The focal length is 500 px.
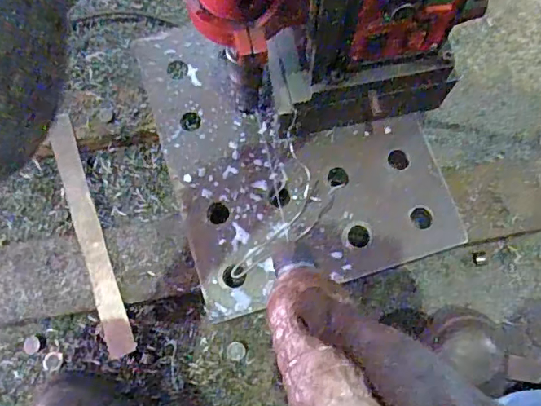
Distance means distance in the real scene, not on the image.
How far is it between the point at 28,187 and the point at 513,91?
696 millimetres

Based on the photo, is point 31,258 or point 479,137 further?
point 479,137

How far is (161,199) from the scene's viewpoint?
0.672m

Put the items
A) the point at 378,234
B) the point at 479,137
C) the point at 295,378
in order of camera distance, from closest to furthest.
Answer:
the point at 295,378 → the point at 378,234 → the point at 479,137

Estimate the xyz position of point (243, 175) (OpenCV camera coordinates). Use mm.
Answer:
(-32, -32, 585)

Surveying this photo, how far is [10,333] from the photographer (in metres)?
0.628

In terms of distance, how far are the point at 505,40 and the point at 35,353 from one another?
78.2cm

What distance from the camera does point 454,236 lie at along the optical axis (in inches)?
22.48

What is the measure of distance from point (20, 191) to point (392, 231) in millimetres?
488

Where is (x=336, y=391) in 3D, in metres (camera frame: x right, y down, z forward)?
(0.040, 0.115, 0.305)

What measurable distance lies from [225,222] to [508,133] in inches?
16.90

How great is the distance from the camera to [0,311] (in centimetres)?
59.6

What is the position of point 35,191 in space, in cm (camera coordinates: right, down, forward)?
(-31.7, -1.6, 67.5)

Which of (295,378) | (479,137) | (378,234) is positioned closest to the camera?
(295,378)

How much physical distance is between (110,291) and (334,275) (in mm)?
269

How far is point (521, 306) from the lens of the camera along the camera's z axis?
2.089ft

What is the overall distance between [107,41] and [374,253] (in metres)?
0.488

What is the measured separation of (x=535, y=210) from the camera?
633mm

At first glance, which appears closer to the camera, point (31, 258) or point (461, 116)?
point (31, 258)

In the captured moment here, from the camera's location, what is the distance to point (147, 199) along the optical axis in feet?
2.212

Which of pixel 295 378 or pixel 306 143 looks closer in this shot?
pixel 295 378

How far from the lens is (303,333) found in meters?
0.333

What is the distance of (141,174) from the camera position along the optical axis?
0.680m
